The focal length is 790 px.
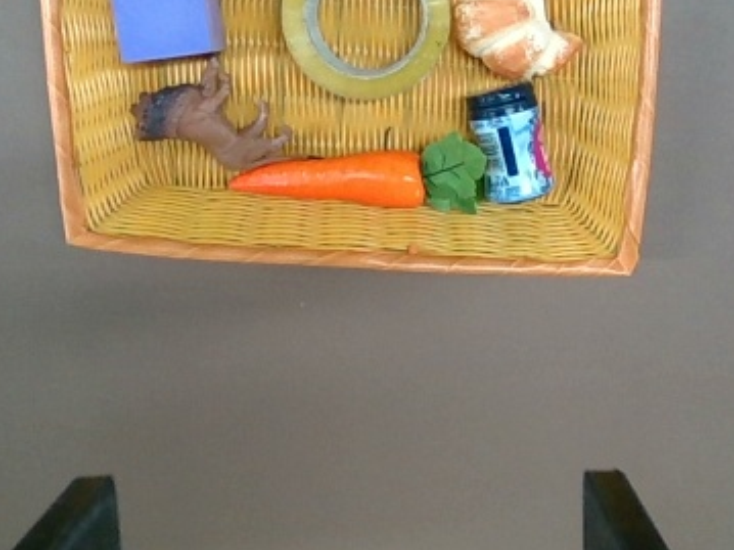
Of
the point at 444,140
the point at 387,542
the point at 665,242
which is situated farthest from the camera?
the point at 387,542

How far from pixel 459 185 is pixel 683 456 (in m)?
0.298

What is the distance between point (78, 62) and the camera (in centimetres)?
52.7

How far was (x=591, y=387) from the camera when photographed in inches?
24.67

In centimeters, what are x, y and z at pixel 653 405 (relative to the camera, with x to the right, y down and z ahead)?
(22.7, 10.3, 62.8)

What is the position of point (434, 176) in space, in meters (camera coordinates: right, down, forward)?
(0.048, -0.070, 0.554)

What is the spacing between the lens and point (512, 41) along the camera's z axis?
1.689ft

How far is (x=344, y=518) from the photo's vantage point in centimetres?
67.4

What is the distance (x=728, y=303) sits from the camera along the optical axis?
23.59 inches

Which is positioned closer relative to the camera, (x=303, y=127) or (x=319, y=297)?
(x=303, y=127)

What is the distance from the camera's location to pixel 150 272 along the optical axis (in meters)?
0.621

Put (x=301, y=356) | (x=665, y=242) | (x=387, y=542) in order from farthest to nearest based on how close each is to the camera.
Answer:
(x=387, y=542)
(x=301, y=356)
(x=665, y=242)

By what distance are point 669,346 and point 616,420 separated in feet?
0.240

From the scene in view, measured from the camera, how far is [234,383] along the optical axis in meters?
0.644

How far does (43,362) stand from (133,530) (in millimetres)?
161

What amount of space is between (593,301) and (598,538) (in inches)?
19.09

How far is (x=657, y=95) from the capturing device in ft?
1.821

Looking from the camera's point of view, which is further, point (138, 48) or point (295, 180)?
point (295, 180)

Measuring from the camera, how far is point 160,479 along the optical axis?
0.673m

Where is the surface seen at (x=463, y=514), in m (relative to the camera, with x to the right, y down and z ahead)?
(0.079, 0.195, 0.666)

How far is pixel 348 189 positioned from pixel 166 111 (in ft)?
0.455

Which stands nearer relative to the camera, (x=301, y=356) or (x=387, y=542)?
(x=301, y=356)
